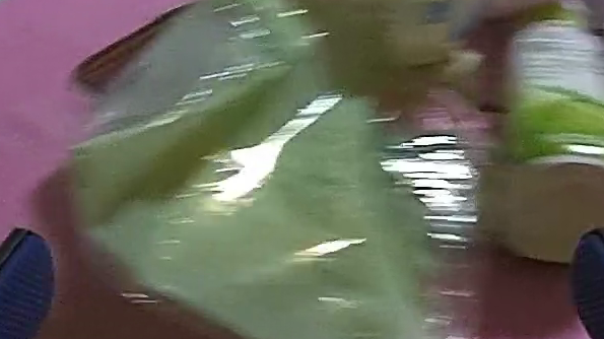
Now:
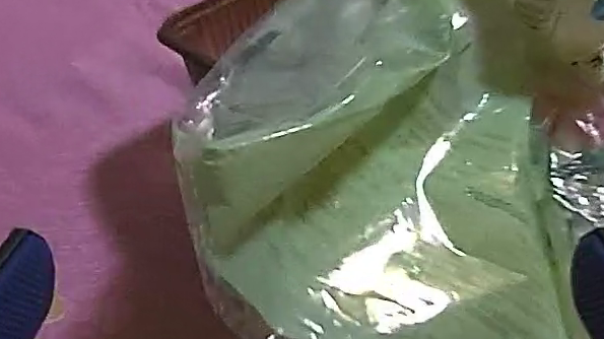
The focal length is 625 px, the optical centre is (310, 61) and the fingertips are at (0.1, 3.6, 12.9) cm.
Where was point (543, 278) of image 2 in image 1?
[377, 241]
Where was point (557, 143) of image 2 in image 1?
[401, 131]
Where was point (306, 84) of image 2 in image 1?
[163, 98]
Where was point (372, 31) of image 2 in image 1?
[221, 55]
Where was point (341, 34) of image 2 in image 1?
[198, 59]
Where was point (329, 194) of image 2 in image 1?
[186, 180]
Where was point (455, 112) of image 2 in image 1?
[295, 113]
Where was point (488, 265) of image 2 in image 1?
[326, 232]
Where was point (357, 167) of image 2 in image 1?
[209, 160]
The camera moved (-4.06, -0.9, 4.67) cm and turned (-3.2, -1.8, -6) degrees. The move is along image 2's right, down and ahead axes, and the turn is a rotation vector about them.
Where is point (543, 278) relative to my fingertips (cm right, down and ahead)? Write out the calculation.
Same point in image 1: (377, 241)
Lens distortion: too large to triangulate
Depth ≈ 14.7 cm
Right of the camera ≈ 6.1 cm
Down from the camera ≈ 5.6 cm
Offset = (right, down, depth) − fingertips = (6.1, 5.6, 14.7) − (0.1, 3.6, 12.9) = (6.0, 2.0, 1.8) cm
Between the fingers? no
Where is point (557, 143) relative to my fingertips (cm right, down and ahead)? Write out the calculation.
Same point in image 1: (401, 131)
Lens distortion: too large to triangulate
Depth ≈ 18.5 cm
Right of the camera ≈ 7.8 cm
Down from the camera ≈ 2.6 cm
Offset = (right, down, depth) − fingertips = (7.8, 2.6, 18.5) − (0.1, 3.6, 12.9) = (7.7, -1.0, 5.6) cm
Between the fingers? no
